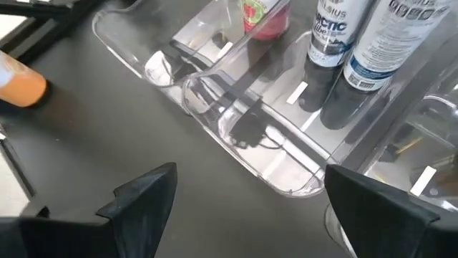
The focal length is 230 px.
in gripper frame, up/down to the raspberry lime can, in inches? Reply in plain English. I'd say 3.4 inches up.
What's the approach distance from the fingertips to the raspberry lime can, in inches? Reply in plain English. 10.3 inches from the fingertips.
